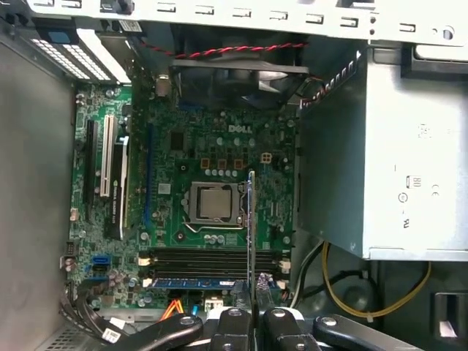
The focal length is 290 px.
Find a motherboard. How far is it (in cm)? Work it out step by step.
Position in the image: (163, 166)
Edge pixels: (72, 185), (293, 204)
Span in the image = √((293 − 72)² + (204 − 185)²) = 222 px
Real span ≈ 24.4 cm
Distance = focal length × real span / span in the image = 290 × 24.4 / 222 = 31.9 cm
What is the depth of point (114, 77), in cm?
30.1
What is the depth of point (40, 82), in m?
0.258
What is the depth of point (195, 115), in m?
0.323
